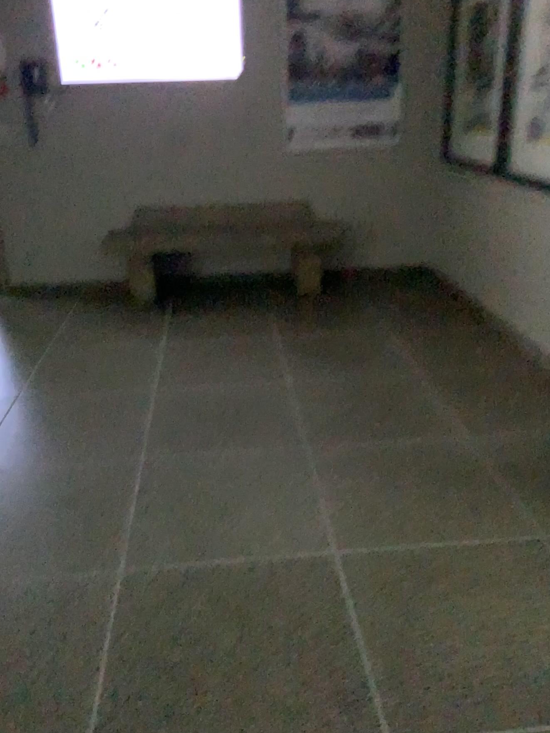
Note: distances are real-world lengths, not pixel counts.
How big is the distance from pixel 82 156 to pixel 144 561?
139 inches

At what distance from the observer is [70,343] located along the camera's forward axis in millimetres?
3834

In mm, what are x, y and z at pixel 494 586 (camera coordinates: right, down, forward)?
(636, 638, 1948)

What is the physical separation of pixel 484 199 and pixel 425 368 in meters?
1.47

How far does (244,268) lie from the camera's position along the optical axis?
4.73m

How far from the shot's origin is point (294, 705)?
161cm

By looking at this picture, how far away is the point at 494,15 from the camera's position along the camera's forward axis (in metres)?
3.89

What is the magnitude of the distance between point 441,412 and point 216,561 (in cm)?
132

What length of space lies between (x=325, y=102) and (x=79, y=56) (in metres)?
1.74

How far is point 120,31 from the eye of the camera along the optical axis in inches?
173

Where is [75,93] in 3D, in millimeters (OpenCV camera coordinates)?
(-1394, -1912, 4567)

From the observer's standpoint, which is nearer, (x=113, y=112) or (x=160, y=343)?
(x=160, y=343)

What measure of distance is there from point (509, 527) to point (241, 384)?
150cm

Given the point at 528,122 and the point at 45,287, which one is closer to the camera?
the point at 528,122

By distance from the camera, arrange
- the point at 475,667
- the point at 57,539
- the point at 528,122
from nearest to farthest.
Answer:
the point at 475,667
the point at 57,539
the point at 528,122

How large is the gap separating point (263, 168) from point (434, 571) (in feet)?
11.8

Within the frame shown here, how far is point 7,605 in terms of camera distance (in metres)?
1.94

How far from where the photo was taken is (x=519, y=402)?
119 inches

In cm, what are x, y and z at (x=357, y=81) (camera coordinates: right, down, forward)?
(59, -205, 471)

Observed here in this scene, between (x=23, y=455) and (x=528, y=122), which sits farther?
(x=528, y=122)

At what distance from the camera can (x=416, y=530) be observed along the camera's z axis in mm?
2200

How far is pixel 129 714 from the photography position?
1.60 meters

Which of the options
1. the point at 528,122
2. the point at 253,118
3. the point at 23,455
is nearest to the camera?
the point at 23,455
